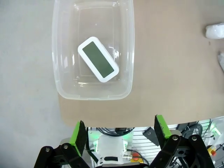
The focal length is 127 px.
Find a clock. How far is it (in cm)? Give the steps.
Position in the image: (98, 59)
Opposite edges: (84, 41), (112, 78)
Apparent size = √((112 − 84)² + (78 − 41)²) = 46 px
Actual size ≈ 13.7 cm
Distance from the camera = focal length × actual size / apparent size = 127 × 13.7 / 46 = 37.8 cm
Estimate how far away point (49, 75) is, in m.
1.301
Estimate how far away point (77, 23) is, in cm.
37.7
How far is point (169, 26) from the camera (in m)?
0.384
